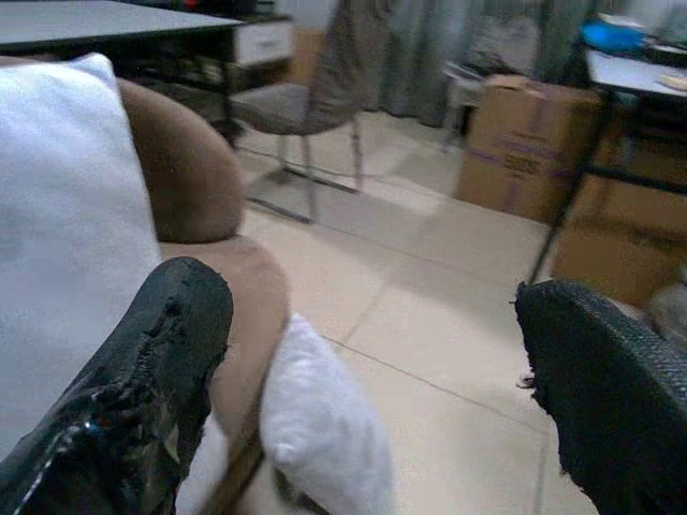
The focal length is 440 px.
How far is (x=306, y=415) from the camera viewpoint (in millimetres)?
642

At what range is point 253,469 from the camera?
0.863 metres

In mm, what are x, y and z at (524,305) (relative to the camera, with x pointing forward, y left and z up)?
(100, -42, -12)

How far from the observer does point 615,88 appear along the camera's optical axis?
1004 millimetres

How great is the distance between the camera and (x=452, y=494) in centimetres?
87.3

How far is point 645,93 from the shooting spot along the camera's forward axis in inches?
38.42

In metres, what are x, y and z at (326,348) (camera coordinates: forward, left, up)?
(0.762, 0.027, -0.165)

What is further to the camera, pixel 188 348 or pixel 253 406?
pixel 253 406

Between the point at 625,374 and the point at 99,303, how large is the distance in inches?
11.64

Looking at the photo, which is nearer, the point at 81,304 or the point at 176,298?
the point at 176,298

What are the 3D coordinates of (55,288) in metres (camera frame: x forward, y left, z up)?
(0.264, 0.173, -0.021)

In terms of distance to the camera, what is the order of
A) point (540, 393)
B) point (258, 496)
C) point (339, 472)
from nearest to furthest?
point (540, 393), point (339, 472), point (258, 496)

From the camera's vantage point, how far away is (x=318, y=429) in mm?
642

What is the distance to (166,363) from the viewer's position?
69 mm

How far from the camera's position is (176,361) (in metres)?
0.072

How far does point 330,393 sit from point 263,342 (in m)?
0.137

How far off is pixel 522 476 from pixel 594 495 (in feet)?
3.250

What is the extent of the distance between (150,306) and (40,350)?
23.3 cm

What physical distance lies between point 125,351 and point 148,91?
96.1 cm

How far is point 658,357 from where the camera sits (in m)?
0.066

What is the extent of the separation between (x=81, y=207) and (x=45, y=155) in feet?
0.122

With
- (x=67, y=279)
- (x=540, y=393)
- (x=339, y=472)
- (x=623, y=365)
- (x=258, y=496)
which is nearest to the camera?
(x=623, y=365)

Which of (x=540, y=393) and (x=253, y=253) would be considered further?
(x=253, y=253)
